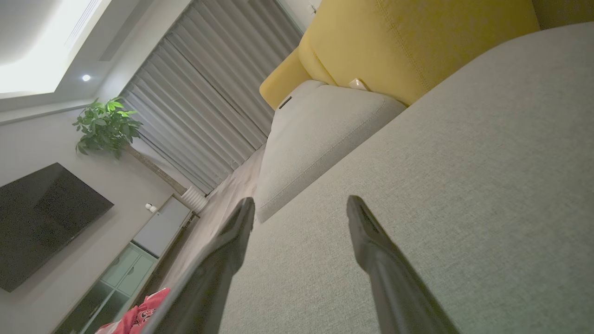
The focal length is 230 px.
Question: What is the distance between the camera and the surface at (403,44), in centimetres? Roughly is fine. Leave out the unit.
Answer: 50

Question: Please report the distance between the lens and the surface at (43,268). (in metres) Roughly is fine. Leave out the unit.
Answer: 1.80

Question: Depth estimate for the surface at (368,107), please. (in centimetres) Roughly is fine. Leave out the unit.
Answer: 65

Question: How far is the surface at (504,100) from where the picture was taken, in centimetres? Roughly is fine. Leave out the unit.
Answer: 25

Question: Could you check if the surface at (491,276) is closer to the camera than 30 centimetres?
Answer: Yep

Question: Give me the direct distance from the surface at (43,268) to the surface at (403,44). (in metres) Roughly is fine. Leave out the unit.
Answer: 2.88

